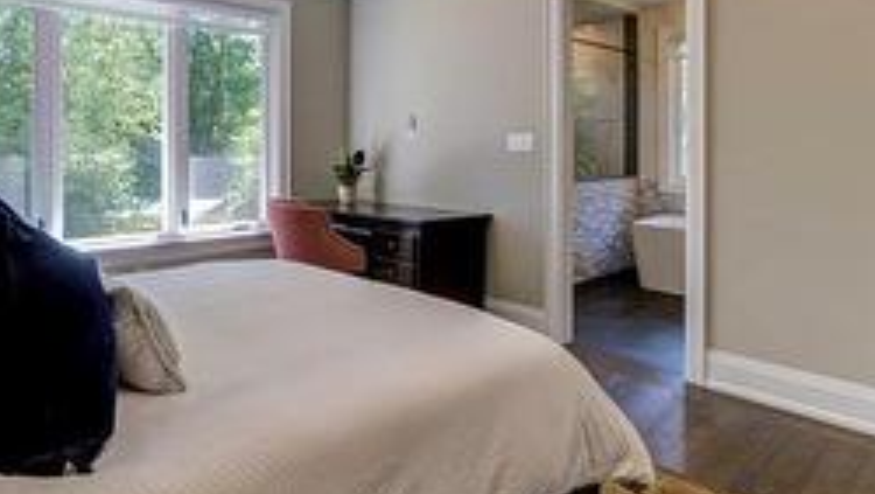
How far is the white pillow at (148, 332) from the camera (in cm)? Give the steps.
Endpoints: (132, 286), (150, 395)
Real span ~ 23.1 cm
Apparent span = sqrt((150 - 132)**2 + (395 - 286)**2) = 110 px
Focal length ~ 640 px
Depth = focal length * real span / apparent span = 640 * 23.1 / 110 = 134.4 cm
